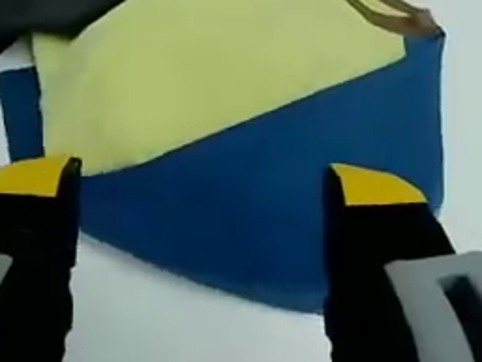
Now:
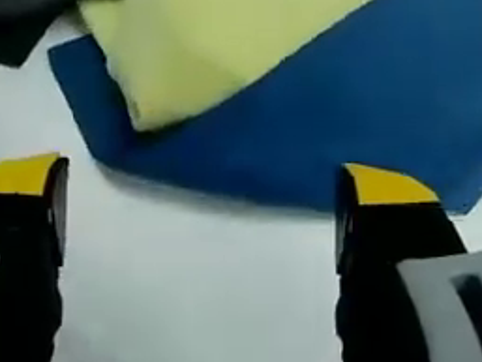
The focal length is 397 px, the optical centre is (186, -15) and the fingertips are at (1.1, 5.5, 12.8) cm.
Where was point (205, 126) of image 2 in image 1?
[107, 186]
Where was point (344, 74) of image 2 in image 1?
[261, 161]
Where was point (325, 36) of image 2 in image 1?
[255, 121]
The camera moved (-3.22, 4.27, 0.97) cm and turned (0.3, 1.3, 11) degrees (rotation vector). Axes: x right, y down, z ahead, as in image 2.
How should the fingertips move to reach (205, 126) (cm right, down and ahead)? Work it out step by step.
Same point in image 1: (107, 186)
Lens distortion: too large to triangulate
Depth ≈ 15.0 cm
Right of the camera ≈ 0.7 cm
Down from the camera ≈ 5.6 cm
From the fingertips = (right, down, depth) - fingertips = (0.7, 5.6, 15.0) - (1.1, 5.5, 12.8) = (-0.4, 0.1, 2.2) cm
Would the fingertips close on that exact spot? no
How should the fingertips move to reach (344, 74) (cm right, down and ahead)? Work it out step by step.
Same point in image 1: (261, 161)
Lens distortion: too large to triangulate
Depth ≈ 15.4 cm
Right of the camera ≈ 6.6 cm
Down from the camera ≈ 3.7 cm
From the fingertips = (right, down, depth) - fingertips = (6.6, 3.7, 15.4) - (1.1, 5.5, 12.8) = (5.5, -1.8, 2.6) cm
Would the fingertips close on that exact spot? no
